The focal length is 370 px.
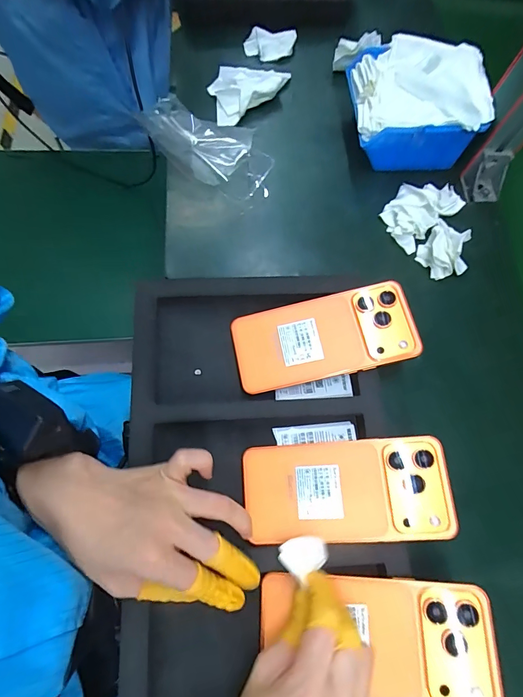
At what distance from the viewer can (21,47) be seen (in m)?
0.596

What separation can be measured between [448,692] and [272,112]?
587 millimetres

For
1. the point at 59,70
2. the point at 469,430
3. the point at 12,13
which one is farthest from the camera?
the point at 59,70

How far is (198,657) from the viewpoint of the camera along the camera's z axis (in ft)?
0.906

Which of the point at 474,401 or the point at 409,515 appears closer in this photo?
the point at 409,515

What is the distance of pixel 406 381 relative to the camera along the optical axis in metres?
0.352

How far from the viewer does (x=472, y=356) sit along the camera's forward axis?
38.0 cm

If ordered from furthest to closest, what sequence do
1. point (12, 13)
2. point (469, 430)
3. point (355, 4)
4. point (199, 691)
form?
point (12, 13)
point (355, 4)
point (469, 430)
point (199, 691)

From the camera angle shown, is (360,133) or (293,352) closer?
(293,352)

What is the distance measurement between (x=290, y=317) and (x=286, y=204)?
0.167 meters

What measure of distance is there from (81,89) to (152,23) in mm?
181

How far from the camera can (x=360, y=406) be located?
0.325 meters

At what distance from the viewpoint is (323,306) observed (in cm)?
34.7

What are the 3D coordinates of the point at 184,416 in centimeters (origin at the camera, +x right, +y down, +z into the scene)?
(-6.6, 5.9, 31.4)

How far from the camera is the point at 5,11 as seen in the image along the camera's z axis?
53.2 centimetres

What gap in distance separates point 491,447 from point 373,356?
154mm

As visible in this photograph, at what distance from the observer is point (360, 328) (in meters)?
0.332

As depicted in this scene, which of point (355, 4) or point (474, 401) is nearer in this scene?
point (474, 401)

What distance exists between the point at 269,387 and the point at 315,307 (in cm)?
8.9

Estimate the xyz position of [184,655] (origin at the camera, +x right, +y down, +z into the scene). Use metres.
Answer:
(-0.058, 0.231, 0.275)

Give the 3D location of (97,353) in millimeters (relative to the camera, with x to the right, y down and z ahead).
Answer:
(-284, 9, 635)

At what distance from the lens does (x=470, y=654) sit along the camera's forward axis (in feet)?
0.822

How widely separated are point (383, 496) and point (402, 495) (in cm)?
1.4
